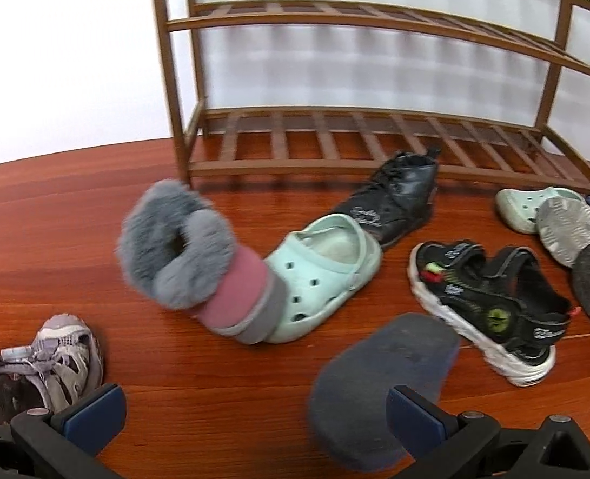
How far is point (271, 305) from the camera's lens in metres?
0.318

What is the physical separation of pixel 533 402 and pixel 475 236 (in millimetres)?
246

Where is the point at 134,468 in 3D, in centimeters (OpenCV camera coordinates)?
(-12.3, 17.7, 26.0)

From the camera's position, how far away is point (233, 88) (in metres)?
0.663

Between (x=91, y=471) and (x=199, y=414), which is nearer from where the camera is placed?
(x=91, y=471)

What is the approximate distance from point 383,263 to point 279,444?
0.242 meters

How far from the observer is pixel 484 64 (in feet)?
2.118

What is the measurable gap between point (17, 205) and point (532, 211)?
0.792m

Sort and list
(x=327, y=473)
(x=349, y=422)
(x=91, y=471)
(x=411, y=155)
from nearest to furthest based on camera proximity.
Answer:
(x=91, y=471) < (x=349, y=422) < (x=327, y=473) < (x=411, y=155)

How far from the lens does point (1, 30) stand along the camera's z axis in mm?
518

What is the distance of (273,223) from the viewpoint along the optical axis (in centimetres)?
50.7

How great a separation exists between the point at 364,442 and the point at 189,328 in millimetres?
218

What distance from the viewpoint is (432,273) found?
1.276 feet

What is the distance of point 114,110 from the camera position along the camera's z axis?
0.662m

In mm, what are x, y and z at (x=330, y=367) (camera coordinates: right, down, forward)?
(26, 89, 272)

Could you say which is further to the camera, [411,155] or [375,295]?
[411,155]

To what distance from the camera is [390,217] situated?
1.528 feet

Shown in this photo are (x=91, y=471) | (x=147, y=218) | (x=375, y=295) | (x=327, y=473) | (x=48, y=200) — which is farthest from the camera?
(x=48, y=200)

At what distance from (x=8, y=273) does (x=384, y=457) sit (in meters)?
0.485

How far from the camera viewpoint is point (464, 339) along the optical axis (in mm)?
373

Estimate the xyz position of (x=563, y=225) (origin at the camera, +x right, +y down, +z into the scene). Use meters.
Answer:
(0.359, -0.031, 0.452)

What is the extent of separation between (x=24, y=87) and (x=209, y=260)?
0.631 m
